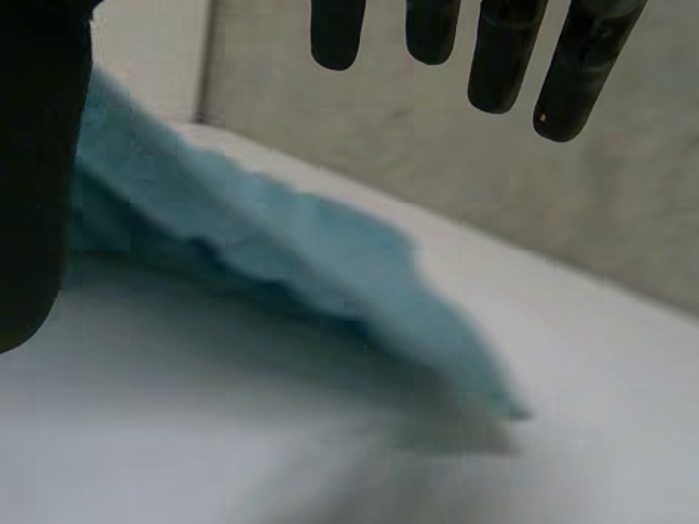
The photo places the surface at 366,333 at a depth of 37 cm.
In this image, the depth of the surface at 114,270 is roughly 36 cm.
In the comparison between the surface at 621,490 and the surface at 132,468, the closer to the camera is the surface at 132,468.
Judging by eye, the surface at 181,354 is 30 cm from the camera.
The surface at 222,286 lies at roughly 39 cm from the camera.
